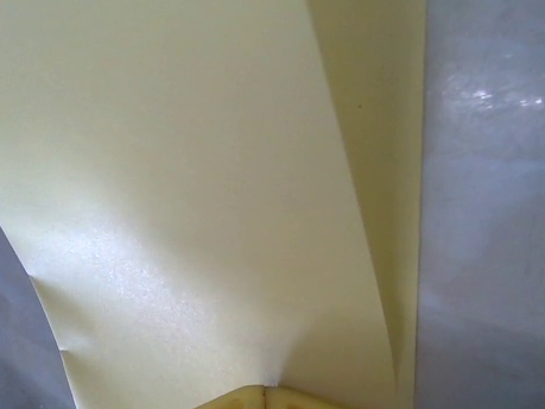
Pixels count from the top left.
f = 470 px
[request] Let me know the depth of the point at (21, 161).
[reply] It's about 11.5 cm away.
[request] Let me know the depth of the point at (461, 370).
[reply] It's about 6.7 cm away.
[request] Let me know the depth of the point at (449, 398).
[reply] It's about 6.9 cm away.
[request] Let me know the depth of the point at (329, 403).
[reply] It's about 8.2 cm away.
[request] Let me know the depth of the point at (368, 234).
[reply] It's about 6.9 cm away.
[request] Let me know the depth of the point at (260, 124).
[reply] It's about 7.3 cm away.
